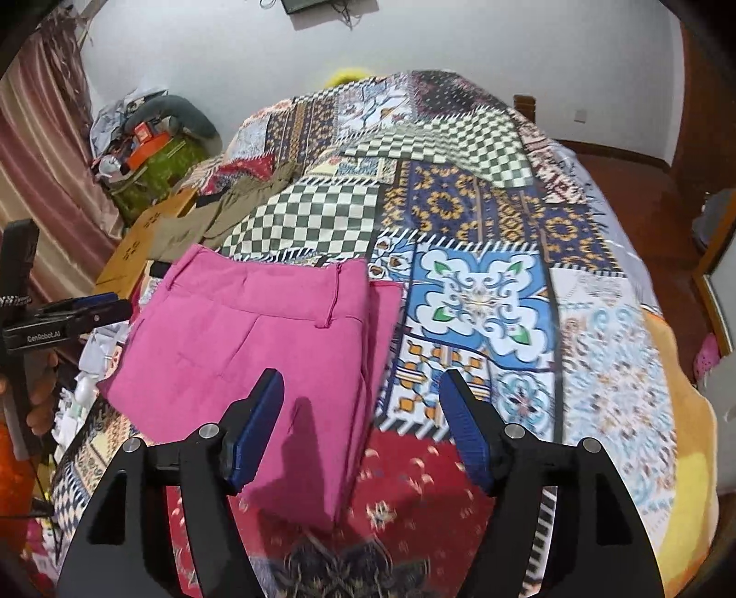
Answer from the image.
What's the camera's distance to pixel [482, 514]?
11.3 cm
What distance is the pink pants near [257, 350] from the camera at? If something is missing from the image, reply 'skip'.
16.6 cm
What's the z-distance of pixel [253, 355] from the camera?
16.4 cm
